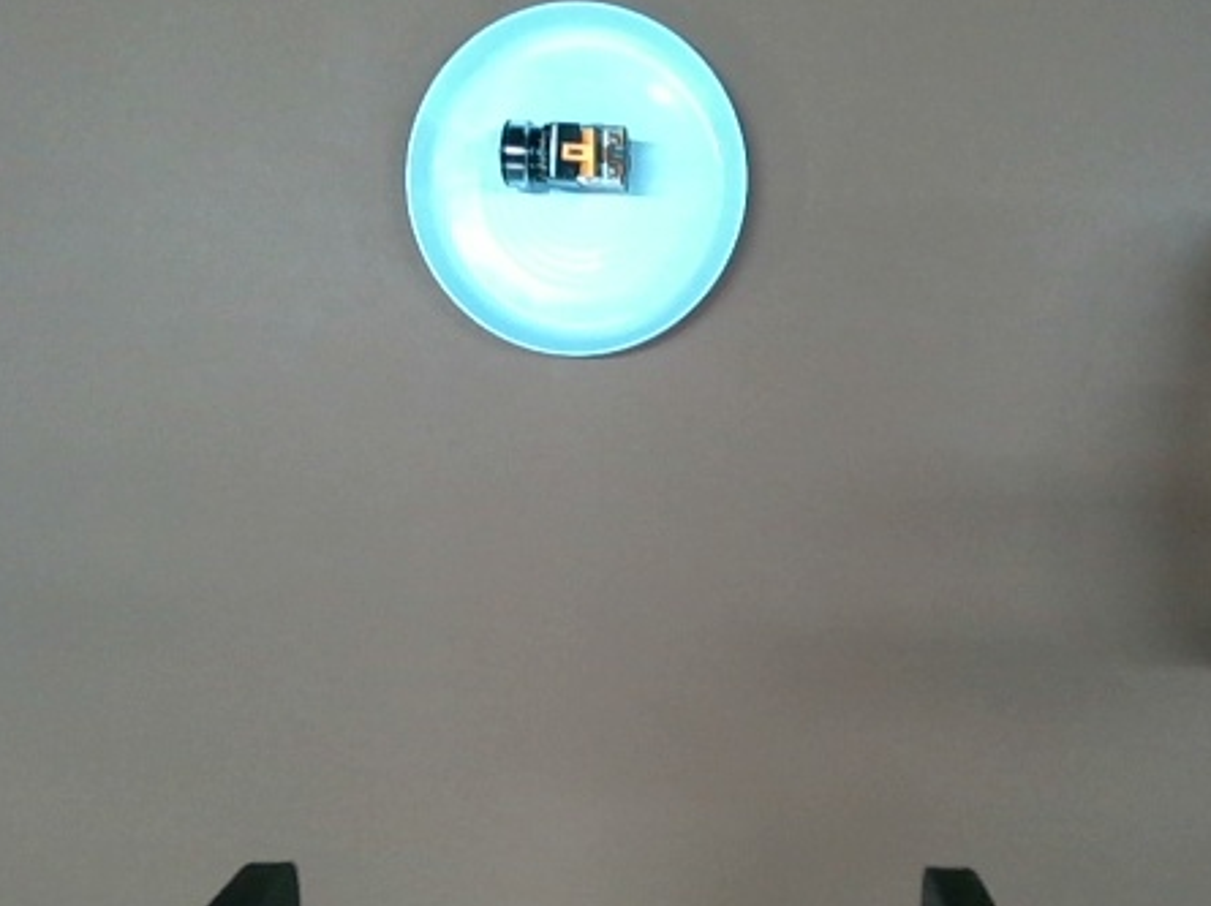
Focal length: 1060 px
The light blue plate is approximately 19 centimetres in width.
